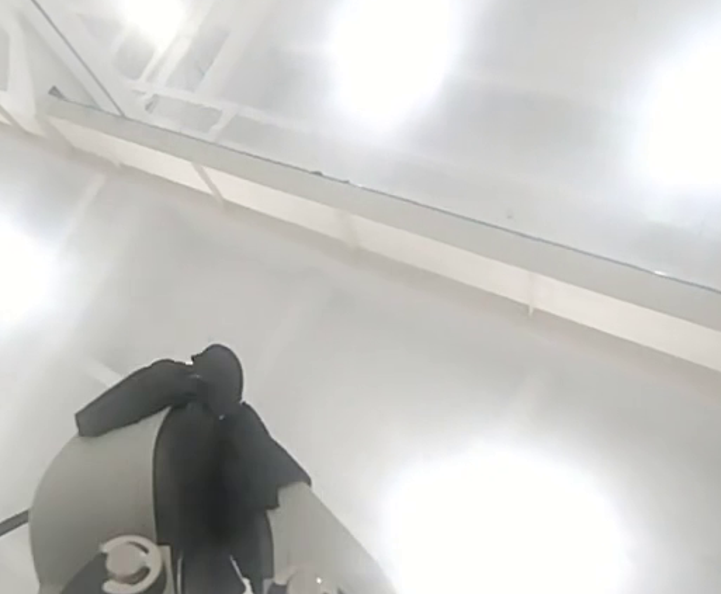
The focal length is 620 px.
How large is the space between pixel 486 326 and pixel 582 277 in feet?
2.194

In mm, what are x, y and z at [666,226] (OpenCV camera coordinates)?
(1636, -299, 4125)

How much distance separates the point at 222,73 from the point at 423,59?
4.620 feet

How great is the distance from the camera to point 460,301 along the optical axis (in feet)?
14.826

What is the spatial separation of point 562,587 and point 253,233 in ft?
10.460

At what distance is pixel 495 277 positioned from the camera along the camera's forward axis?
4.316 m

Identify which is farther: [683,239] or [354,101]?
[354,101]

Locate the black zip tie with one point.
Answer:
[211,399]

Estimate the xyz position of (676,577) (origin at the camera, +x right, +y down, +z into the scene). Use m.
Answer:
(1.844, 1.730, 3.937)

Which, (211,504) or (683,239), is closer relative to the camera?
(211,504)

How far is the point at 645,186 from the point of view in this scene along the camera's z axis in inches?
165.04

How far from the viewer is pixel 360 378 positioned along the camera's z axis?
4.490m

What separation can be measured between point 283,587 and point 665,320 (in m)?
4.330

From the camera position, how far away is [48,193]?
5.037 metres

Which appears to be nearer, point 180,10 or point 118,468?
point 118,468

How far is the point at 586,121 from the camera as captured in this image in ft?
14.247

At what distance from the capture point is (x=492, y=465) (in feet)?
13.851

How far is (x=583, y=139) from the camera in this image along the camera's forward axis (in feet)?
14.155
